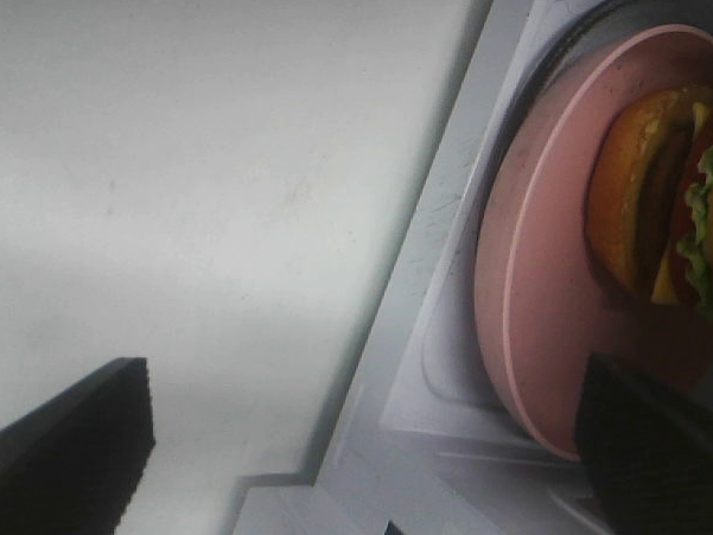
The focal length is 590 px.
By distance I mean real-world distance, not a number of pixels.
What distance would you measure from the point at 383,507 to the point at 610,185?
0.183 meters

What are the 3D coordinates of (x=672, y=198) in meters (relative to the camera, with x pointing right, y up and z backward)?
(0.145, 0.032, -0.272)

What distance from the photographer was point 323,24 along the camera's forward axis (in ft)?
0.852

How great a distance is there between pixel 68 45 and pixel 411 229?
0.157m

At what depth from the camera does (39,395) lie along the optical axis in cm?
23.3

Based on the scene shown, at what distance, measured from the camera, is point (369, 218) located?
0.294 m

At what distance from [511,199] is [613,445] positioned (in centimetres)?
14.3

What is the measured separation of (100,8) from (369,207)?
14.2 centimetres

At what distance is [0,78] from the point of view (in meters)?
0.203

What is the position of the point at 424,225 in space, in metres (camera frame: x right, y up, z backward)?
(0.031, 0.019, -0.272)

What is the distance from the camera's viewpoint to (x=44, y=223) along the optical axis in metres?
0.220

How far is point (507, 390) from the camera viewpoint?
0.255 m

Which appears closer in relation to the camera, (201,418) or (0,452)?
(0,452)

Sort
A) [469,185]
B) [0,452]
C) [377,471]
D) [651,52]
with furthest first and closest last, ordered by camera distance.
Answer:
1. [651,52]
2. [469,185]
3. [377,471]
4. [0,452]

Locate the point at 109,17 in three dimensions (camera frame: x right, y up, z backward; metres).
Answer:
(-0.090, 0.091, -0.216)

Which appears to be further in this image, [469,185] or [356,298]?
[356,298]

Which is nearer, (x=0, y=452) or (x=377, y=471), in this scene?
(x=0, y=452)

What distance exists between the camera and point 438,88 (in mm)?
299

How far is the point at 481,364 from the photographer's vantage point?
29.4cm

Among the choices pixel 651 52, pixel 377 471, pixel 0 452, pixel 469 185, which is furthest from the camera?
pixel 651 52

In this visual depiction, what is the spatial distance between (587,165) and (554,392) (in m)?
0.118

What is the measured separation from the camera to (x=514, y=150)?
25.0cm

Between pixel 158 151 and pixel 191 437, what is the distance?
0.417 feet
